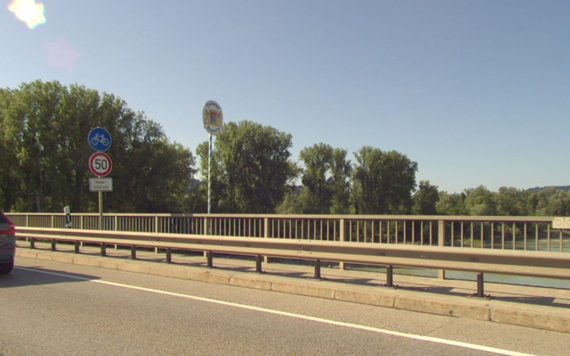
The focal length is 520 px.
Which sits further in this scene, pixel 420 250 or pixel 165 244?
pixel 165 244

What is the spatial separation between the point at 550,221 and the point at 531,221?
0.27 m

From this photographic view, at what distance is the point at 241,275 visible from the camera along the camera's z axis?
8.90 m

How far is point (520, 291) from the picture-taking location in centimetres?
694

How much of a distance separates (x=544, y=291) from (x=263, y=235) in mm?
5464

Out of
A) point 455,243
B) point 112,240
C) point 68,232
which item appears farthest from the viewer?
point 68,232

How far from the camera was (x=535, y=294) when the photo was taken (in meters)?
6.80

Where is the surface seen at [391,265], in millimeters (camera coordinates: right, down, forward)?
(1572, 1264, 7614)

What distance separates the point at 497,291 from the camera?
711 centimetres

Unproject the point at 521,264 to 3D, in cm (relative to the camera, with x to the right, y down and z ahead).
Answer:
(282, 101, 618)

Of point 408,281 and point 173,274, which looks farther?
point 173,274

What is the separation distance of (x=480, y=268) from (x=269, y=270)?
158 inches

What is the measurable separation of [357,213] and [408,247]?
232 centimetres

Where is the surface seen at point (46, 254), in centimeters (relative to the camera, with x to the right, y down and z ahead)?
(-627, 194, 1328)

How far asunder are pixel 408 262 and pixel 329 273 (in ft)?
7.32

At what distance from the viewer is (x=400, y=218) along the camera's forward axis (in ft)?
28.6

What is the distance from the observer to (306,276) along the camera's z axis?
340 inches

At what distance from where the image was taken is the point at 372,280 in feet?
26.5

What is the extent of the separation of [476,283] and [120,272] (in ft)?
22.7

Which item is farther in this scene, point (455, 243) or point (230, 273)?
point (230, 273)

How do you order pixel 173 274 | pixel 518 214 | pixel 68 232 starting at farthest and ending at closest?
1. pixel 68 232
2. pixel 173 274
3. pixel 518 214

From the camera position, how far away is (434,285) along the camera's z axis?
7.60m

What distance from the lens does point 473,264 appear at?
649cm
